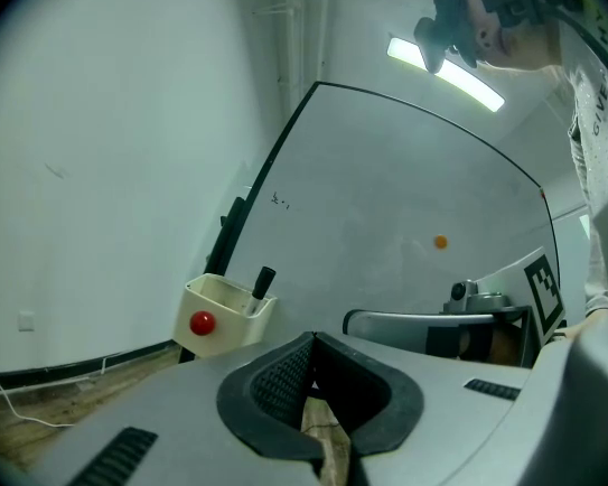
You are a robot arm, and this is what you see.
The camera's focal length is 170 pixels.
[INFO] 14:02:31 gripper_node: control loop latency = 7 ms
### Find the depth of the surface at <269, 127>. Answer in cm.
216 centimetres.

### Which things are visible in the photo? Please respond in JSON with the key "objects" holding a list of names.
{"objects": ["whiteboard", "cream holder box", "black-ended stick-like item in the holder", "red round object", "orange round object", "gripper", "black-and-white square marker", "ceiling light", "person", "wall", "wooden floor", "white cable"]}

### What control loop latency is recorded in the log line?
The recorded control loop latency is 7 ms.

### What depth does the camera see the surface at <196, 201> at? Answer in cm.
The camera is 142 centimetres from the surface at <196, 201>.

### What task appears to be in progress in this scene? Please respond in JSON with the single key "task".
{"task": "using a gripper to work at a whiteboard"}

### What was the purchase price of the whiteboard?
The purchase price of the whiteboard cannot be determined from the photo.

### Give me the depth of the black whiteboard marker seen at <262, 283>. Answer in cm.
Approximately 21 centimetres.

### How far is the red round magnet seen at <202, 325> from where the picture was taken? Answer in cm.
18 centimetres from the camera.

